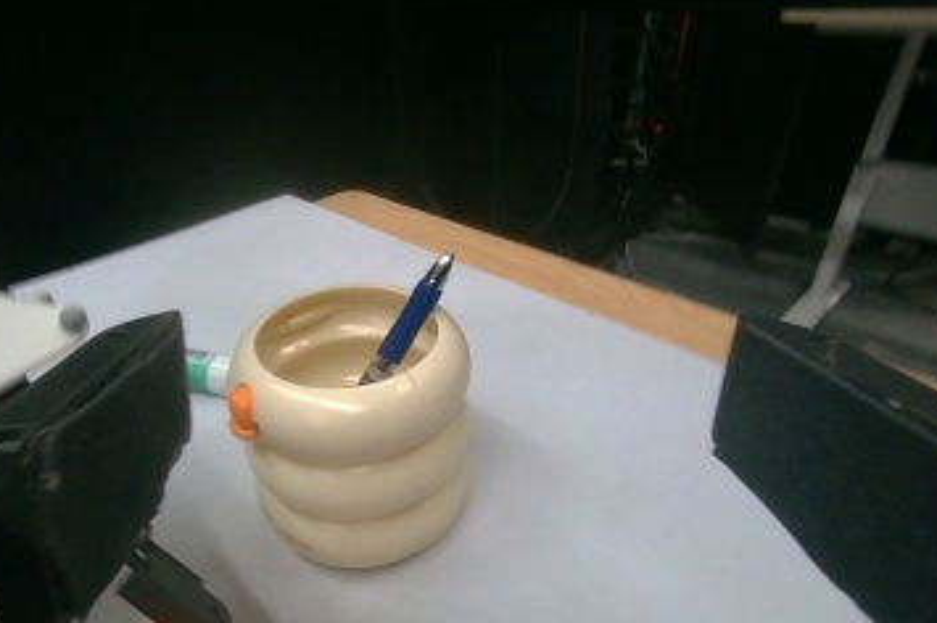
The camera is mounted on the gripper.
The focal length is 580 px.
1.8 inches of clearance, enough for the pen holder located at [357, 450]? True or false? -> false
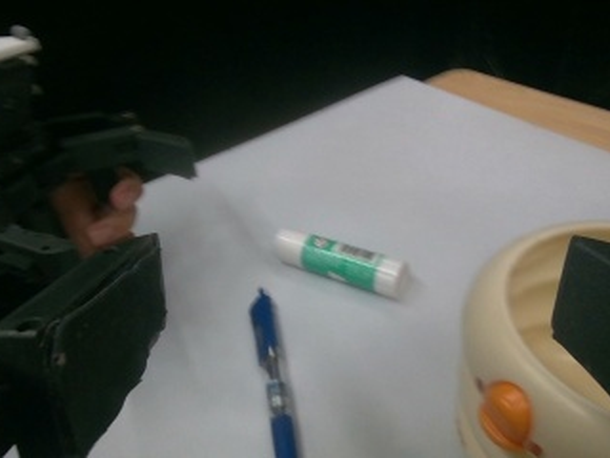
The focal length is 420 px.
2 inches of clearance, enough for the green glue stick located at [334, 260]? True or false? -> true
